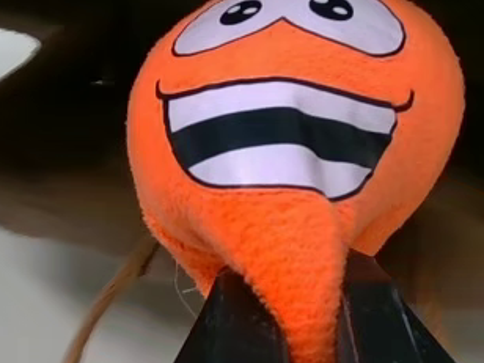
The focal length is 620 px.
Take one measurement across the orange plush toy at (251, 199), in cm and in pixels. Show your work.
Real span: about 4.5 cm
Endpoints: (128, 153), (379, 247)
Span in the image = sqrt((379 - 128)^2 + (247 - 153)^2) = 268 px
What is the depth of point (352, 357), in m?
0.067
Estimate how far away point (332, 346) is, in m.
0.073
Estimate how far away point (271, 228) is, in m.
0.078
